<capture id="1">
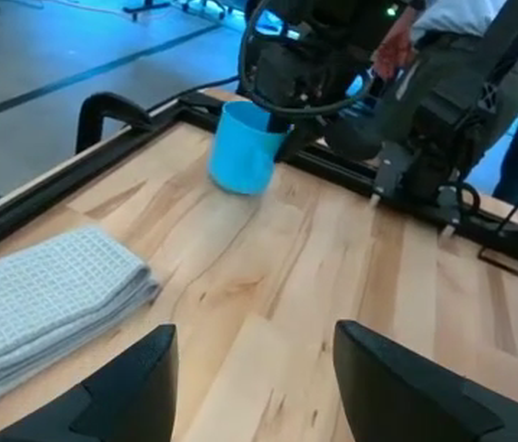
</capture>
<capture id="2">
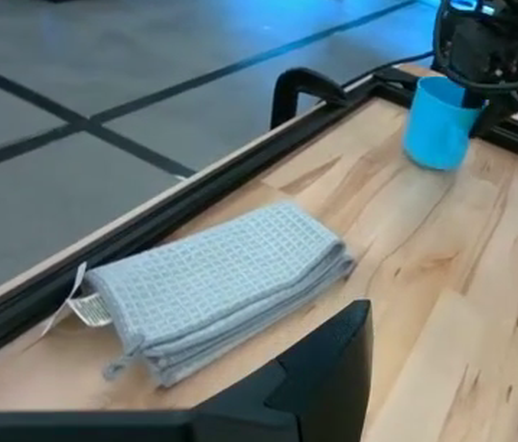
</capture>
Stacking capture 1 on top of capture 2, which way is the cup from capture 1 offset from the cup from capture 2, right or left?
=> Left.
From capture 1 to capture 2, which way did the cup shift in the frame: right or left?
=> Right.
